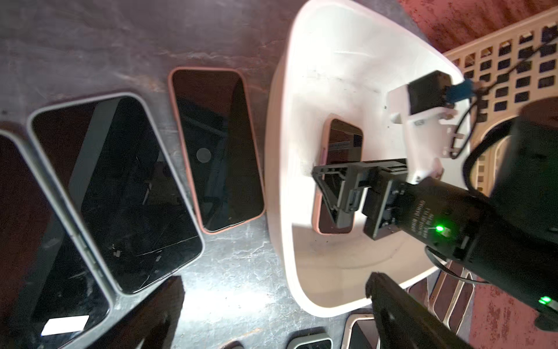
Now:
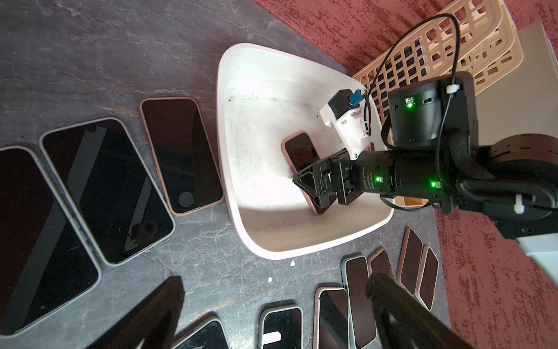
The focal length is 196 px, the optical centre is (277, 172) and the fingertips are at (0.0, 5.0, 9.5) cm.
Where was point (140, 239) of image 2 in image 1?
[161, 261]
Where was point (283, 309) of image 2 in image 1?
[313, 340]
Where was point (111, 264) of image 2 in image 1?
[126, 295]
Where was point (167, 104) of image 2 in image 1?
[205, 76]
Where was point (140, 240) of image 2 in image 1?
[161, 262]
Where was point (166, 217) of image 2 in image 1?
[195, 238]
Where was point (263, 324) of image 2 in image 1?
out of view
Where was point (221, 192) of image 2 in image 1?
[261, 203]
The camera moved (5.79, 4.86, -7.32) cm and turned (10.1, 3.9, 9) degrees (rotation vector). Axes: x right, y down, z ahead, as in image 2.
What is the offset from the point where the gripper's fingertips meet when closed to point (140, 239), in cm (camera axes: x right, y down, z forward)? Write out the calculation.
In image 1: (161, 261)
Lens distortion: small
With the camera's turn undone = (161, 261) rotated by (-10.1, -3.9, -9) degrees = (148, 334)
Parallax in y = 334 - 239 = 95 px
Pixels from centre = 334 - 172 = 162 px
Depth = (focal length * move down - pixels from centre * move ahead) / parallax = (196 * 4.86 - 162 * (-7.32)) / 95 = (952.56 - (-1185.84)) / 95 = 2138.4 / 95 = 22.5 cm
Right of the camera ≈ -15.7 cm
Down from the camera ≈ 7.2 cm
From the fingertips = (right, down, depth) - fingertips = (-15.7, 7.2, 22.5) - (0.0, 5.0, 9.5) = (-15.7, 2.2, 13.0) cm
Between the fingers? no
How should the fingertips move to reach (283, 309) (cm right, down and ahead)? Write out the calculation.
In image 1: (313, 340)
Lens distortion: small
With the camera's turn undone = (313, 340) rotated by (-10.1, -3.9, -9) degrees = (338, 399)
Parallax in y = 399 - 309 = 90 px
Pixels from centre = 399 - 172 = 227 px
Depth = (focal length * move down - pixels from centre * move ahead) / parallax = (196 * 4.86 - 227 * (-7.32)) / 90 = (952.56 - (-1661.64)) / 90 = 2614.2 / 90 = 29.0 cm
Right of the camera ≈ 1.0 cm
Down from the camera ≈ 18.9 cm
From the fingertips = (right, down, depth) - fingertips = (1.0, 18.9, 29.0) - (0.0, 5.0, 9.5) = (1.0, 13.9, 19.5) cm
Between the fingers? no
